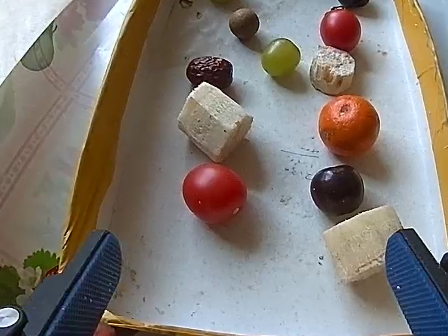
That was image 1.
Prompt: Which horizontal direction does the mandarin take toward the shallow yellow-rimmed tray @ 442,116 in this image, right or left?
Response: right

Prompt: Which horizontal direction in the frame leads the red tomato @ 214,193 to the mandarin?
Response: right

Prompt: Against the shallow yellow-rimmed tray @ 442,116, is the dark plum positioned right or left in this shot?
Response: left

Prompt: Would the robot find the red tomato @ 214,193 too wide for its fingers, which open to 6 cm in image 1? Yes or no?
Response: No.

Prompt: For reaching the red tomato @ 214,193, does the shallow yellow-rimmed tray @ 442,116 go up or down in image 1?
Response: down

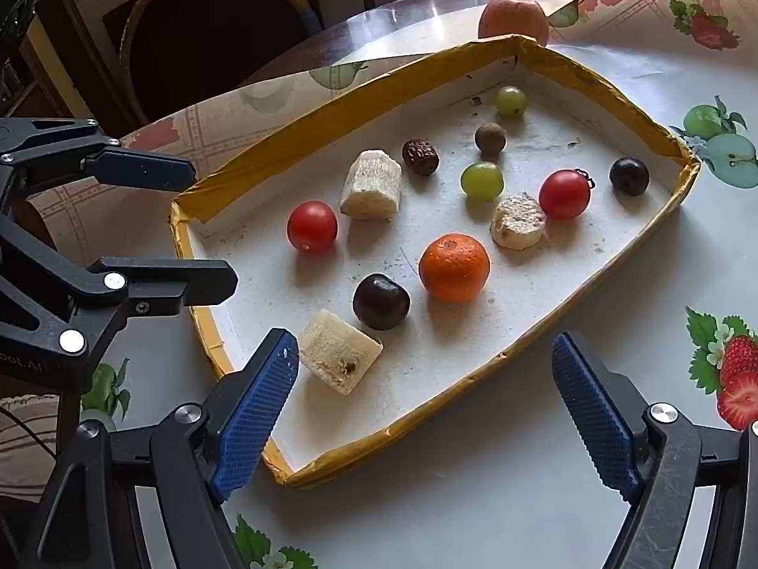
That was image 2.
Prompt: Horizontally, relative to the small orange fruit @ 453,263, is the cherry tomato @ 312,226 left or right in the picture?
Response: left

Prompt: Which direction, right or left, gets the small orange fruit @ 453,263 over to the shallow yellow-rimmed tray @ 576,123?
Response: right

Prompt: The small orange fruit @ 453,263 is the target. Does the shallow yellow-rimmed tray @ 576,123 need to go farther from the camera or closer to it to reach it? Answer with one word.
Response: closer

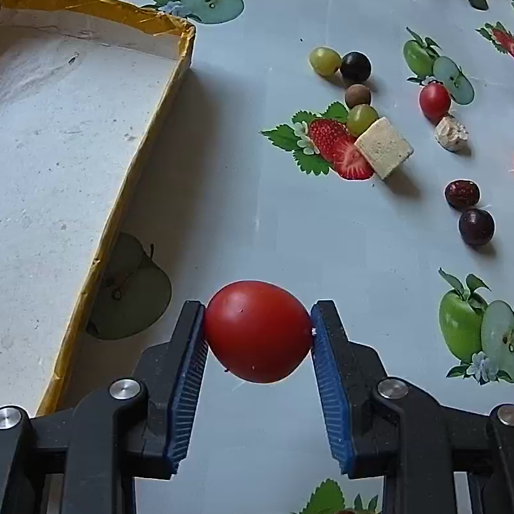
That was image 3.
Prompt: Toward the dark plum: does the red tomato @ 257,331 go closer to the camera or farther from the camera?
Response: farther

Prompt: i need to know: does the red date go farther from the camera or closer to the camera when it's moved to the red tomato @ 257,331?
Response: closer

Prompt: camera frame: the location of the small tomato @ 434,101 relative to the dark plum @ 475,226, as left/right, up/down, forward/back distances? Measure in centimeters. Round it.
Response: 0 to the left, 11 up and 6 forward

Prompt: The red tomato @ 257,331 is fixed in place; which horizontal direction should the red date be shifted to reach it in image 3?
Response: left

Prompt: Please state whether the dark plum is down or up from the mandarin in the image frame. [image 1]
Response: down

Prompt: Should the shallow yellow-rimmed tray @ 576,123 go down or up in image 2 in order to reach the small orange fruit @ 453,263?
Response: down

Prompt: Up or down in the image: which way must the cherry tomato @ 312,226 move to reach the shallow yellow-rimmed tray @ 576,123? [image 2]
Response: up

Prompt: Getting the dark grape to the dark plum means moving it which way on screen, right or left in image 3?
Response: right

